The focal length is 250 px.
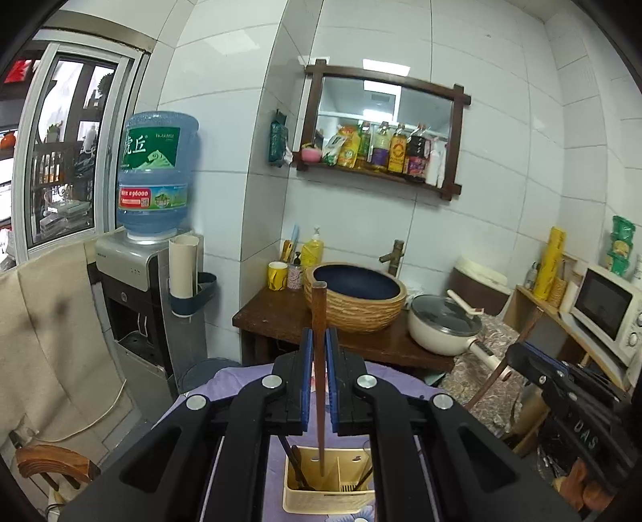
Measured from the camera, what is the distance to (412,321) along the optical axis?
78.3 centimetres

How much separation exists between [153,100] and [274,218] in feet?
2.562

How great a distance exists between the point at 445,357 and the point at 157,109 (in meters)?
1.475

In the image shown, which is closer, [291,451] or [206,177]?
[291,451]

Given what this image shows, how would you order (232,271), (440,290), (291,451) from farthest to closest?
(440,290) → (232,271) → (291,451)

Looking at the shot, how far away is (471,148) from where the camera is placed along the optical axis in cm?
88.1

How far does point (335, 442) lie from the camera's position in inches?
16.21

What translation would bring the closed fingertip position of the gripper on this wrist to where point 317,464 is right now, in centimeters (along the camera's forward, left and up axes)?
(14.4, 0.3, -24.5)

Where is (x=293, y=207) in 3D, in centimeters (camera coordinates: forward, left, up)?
(112.9, 12.7, 29.6)

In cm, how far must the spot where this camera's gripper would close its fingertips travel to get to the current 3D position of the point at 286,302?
85.9

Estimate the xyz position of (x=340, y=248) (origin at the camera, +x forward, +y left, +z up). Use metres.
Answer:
(1.145, -0.095, 0.102)

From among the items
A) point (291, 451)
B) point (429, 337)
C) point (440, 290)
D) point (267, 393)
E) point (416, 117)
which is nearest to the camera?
point (267, 393)

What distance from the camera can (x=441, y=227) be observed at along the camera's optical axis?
1.028 metres

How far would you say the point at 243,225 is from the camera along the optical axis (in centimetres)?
77.8

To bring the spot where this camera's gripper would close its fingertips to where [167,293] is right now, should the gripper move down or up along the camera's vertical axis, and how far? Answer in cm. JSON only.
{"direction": "down", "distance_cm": 3.6}

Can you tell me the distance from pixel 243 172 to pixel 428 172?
2.346ft

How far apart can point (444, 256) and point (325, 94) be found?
3.142 ft

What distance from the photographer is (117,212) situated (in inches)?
22.56

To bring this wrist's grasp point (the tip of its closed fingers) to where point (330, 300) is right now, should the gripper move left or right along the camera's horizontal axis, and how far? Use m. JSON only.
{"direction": "right", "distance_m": 0.034}

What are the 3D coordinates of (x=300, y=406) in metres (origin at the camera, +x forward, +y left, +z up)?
(0.070, 0.006, -0.043)

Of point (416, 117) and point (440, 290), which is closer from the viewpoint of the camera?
point (416, 117)

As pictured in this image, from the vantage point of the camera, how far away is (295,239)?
1125 mm

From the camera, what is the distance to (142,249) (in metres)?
0.572

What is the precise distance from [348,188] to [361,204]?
0.300 feet

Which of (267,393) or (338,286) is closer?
(267,393)

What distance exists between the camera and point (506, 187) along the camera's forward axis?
35.17 inches

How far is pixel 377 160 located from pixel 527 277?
1009 millimetres
